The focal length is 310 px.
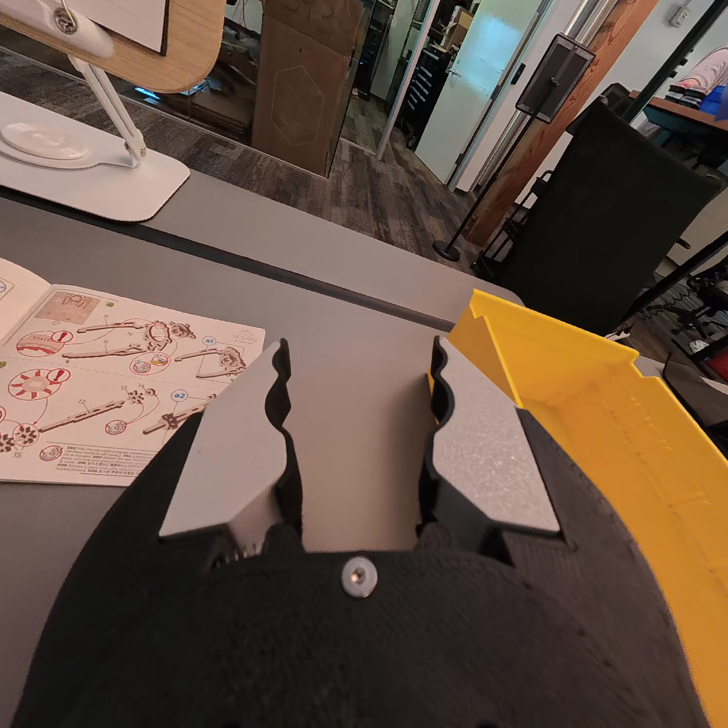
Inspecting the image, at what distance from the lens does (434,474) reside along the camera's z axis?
0.235ft

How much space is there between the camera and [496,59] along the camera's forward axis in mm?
3084

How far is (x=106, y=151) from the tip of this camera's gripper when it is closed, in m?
0.412

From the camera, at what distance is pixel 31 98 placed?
63.15 inches

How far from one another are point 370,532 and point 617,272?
2.851 ft

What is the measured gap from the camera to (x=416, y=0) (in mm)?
3790

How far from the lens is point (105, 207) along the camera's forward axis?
0.961ft

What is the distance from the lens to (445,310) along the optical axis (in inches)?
16.86

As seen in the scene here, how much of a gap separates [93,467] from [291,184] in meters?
2.385

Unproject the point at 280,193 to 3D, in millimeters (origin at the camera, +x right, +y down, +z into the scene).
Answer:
(-541, -1104, 1984)

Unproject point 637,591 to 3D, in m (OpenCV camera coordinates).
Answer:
(0.046, 0.039, 0.052)

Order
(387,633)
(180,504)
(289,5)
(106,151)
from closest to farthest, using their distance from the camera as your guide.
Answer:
(387,633) < (180,504) < (106,151) < (289,5)

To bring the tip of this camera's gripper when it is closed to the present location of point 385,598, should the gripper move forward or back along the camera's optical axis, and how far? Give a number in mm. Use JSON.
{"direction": "back", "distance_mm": 105}

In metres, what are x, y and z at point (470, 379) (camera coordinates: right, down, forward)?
(0.036, 0.005, 0.103)

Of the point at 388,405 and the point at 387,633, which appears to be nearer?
the point at 387,633

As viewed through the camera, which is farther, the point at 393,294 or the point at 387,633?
the point at 393,294

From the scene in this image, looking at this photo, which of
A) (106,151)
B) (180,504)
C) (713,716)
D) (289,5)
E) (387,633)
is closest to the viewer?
(387,633)

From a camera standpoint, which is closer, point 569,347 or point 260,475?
point 260,475

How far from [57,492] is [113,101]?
0.333m

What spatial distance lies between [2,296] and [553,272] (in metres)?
0.839

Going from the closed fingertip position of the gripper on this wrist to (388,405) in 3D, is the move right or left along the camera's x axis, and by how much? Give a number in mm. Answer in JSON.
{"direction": "right", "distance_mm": 24}

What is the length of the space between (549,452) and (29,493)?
0.766 ft

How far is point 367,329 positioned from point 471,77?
447.5cm

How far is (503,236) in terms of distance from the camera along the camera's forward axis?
320.4 cm

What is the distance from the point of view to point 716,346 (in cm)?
290.0

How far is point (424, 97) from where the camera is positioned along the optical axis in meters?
3.895

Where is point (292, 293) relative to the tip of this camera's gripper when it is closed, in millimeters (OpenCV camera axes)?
(-75, -63, 174)
